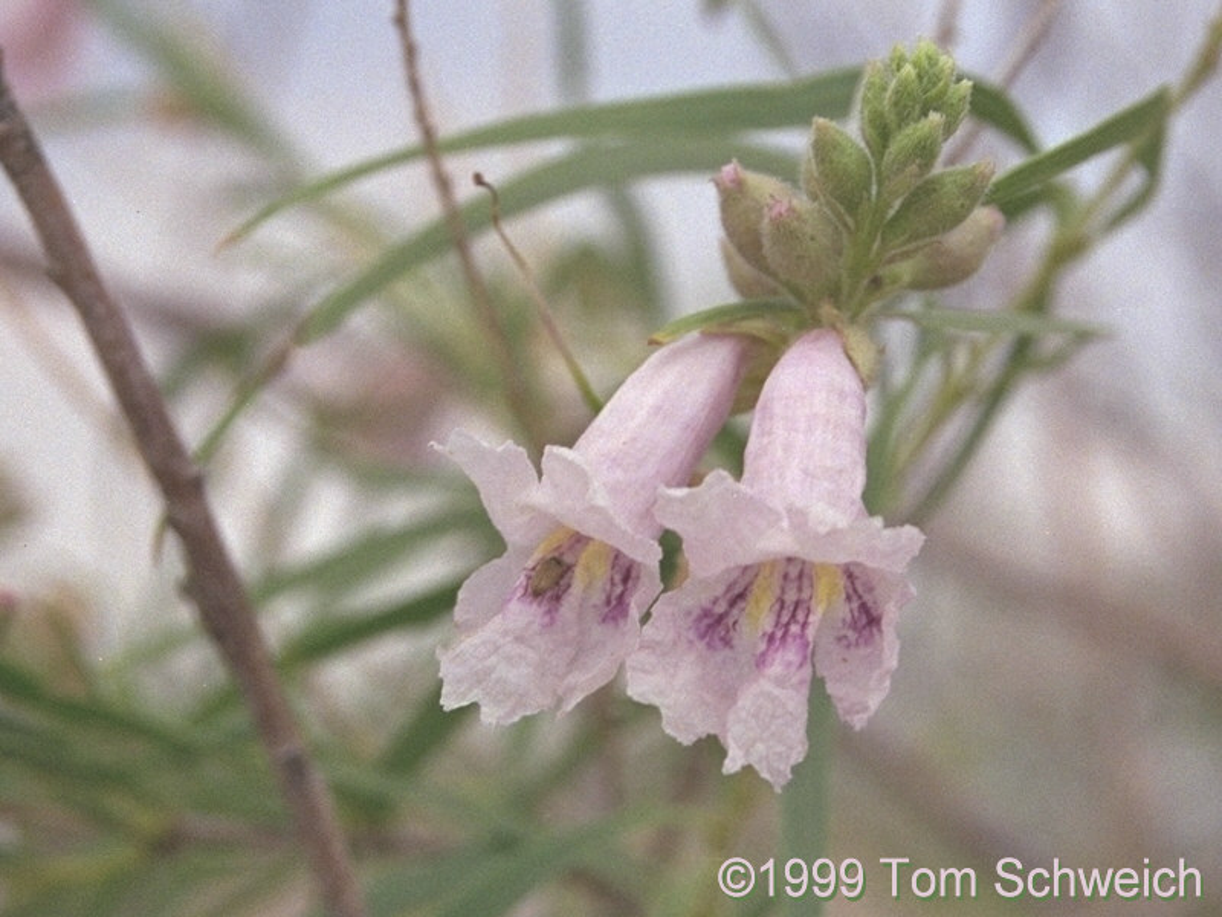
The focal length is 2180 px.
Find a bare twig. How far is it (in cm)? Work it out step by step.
Position in the image: (539, 301)
Edge pixels: (475, 173), (594, 411)
Span in the image = √((594 - 475)² + (411 - 173)²) = 266 px
True span ≈ 2.1 cm
Distance from the camera = focal length × true span / span in the image = 2180 × 2.1 / 266 = 17.2 cm
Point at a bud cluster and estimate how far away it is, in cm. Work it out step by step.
Position in the image: (866, 200)
Edge pixels: (744, 295), (970, 93)
Span in the image = √((970 - 744)² + (295 - 93)²) = 303 px
True span ≈ 2.1 cm
Distance from the camera = focal length × true span / span in the image = 2180 × 2.1 / 303 = 15.1 cm
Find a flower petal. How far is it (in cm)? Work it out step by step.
Position in the image: (547, 630)
Edge pixels: (443, 706), (637, 563)
Span in the image = √((637 - 443)² + (706 - 563)²) = 241 px
True span ≈ 1.6 cm
Distance from the camera = focal length × true span / span in the image = 2180 × 1.6 / 241 = 14.5 cm
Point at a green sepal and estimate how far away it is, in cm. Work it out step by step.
Position in the image: (740, 321)
Edge pixels: (649, 335), (807, 315)
Span in the image = √((807 - 649)² + (335 - 315)²) = 159 px
True span ≈ 1.2 cm
Distance from the camera = focal length × true span / span in the image = 2180 × 1.2 / 159 = 16.5 cm
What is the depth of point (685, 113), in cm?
19.2
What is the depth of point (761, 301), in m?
0.161
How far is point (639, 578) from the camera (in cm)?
14.9
